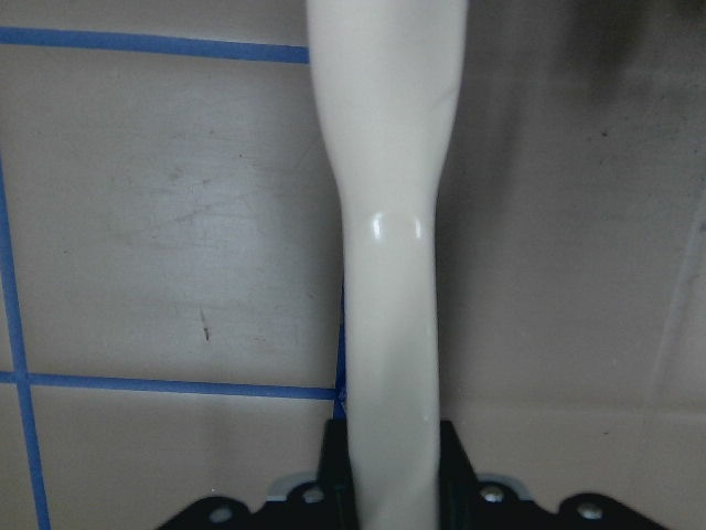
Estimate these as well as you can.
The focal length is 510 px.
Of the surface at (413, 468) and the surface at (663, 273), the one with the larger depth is the surface at (663, 273).
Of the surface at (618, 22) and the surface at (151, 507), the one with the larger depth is the surface at (151, 507).
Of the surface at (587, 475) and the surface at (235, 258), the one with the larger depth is the surface at (587, 475).
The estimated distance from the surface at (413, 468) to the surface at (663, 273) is 12.3 inches.
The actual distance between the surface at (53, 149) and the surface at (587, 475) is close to 18.4 inches.
